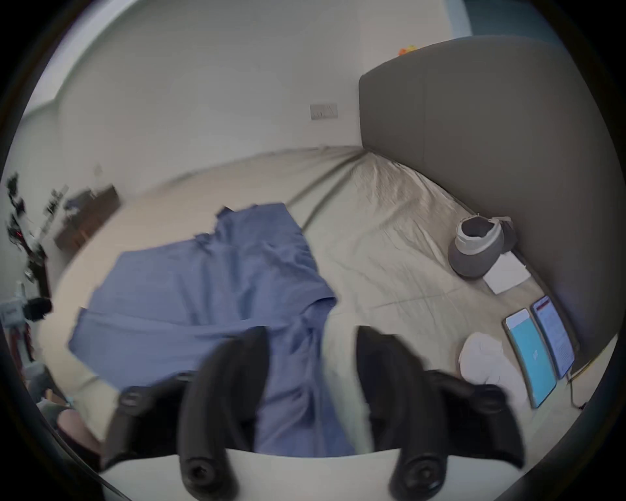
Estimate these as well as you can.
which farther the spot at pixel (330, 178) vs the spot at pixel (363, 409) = spot at pixel (330, 178)
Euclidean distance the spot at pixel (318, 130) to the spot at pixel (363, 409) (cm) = 135
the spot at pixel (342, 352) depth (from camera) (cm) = 19
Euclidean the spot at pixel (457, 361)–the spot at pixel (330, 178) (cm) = 59
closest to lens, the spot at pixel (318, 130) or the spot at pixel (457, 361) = spot at pixel (457, 361)
